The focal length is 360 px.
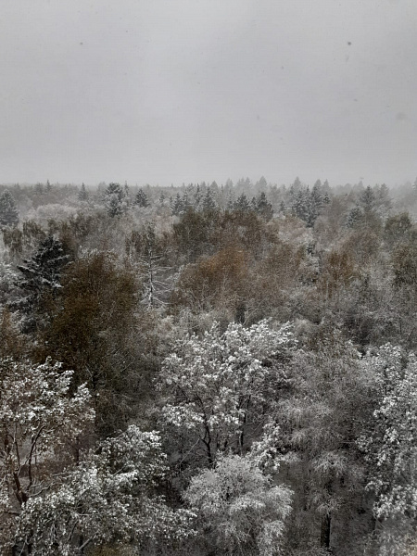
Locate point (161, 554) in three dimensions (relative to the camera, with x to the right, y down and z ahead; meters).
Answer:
(-1.96, 11.60, 15.25)

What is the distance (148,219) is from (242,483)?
53.2 m

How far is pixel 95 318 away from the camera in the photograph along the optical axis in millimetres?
15266

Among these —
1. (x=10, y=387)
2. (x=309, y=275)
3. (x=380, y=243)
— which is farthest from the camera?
(x=380, y=243)

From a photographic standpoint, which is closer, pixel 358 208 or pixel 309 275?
pixel 309 275

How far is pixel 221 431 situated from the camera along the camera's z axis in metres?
16.8

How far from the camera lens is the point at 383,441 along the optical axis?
583 inches

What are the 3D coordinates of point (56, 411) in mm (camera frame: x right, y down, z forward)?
(-4620, 4058, 11023)

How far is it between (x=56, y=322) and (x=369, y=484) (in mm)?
13645

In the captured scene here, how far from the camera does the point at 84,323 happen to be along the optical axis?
47.8ft

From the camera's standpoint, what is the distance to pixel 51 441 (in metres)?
11.1

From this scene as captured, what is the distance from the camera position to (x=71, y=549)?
1148cm

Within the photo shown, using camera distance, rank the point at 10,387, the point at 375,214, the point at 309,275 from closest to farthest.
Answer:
the point at 10,387 < the point at 309,275 < the point at 375,214

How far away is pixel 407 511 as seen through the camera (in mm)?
15070

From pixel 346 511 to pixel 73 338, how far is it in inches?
571

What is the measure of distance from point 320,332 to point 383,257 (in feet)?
61.9

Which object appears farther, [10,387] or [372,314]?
[372,314]

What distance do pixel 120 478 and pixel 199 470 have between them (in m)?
5.30

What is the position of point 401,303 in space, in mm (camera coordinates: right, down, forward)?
(13263, 1749, 24969)

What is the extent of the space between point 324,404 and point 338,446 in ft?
6.50

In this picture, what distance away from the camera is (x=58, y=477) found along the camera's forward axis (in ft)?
37.4

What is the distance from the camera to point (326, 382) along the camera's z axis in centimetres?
1552

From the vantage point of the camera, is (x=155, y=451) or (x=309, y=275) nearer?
(x=155, y=451)
